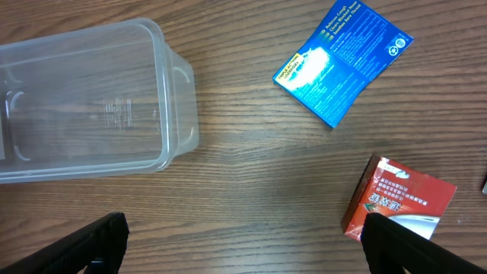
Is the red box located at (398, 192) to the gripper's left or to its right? right
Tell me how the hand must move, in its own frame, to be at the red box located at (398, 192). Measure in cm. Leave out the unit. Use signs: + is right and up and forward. (14.6, -7.3, 11.6)
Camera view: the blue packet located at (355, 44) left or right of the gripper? right
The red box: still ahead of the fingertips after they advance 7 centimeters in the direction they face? yep
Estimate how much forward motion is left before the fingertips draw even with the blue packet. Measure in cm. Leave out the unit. 18.2
